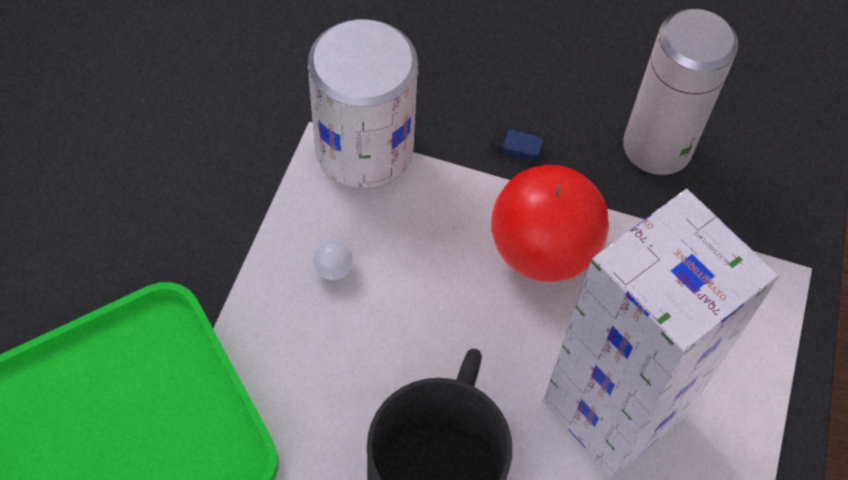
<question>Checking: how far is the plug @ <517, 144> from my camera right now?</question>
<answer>~854 mm</answer>
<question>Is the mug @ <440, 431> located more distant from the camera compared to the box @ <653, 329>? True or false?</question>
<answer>true</answer>
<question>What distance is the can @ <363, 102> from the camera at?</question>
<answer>~747 mm</answer>
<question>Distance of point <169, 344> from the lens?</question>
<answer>~770 mm</answer>
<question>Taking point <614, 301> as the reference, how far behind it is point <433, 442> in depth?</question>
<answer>~147 mm</answer>
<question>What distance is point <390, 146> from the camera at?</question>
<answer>~798 mm</answer>
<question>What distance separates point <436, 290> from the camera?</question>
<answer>~801 mm</answer>
